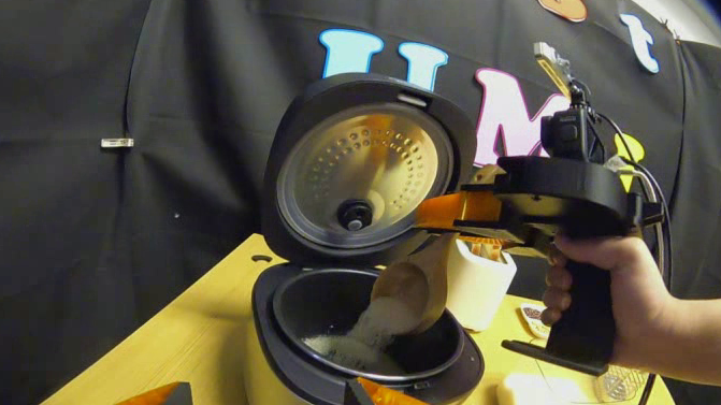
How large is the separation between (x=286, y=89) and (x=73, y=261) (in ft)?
2.371

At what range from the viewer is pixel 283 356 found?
0.799 feet

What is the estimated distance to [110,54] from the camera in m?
0.593

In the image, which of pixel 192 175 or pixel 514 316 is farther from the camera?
pixel 192 175

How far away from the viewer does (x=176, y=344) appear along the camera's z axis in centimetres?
36.2

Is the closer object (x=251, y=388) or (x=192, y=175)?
(x=251, y=388)

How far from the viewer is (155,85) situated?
2.400 ft

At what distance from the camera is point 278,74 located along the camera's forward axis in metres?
0.799

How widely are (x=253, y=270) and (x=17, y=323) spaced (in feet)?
1.894

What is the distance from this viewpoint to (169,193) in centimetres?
79.8

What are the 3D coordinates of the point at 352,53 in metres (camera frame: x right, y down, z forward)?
(0.003, -0.426, 0.797)

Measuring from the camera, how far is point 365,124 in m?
0.331

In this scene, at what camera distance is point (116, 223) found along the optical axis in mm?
732

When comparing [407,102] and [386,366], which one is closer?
[407,102]

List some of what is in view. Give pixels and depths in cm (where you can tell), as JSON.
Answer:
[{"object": "inner pot", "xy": [431, 359], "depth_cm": 34.1}, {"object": "wooden spoon", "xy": [409, 289]}, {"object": "white block", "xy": [538, 401]}, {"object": "clear glass", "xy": [619, 384]}, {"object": "rice cooker", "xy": [298, 396], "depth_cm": 21.2}]

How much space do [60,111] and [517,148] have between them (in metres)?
1.096

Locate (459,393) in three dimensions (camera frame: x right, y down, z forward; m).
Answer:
(0.097, 0.177, 0.244)
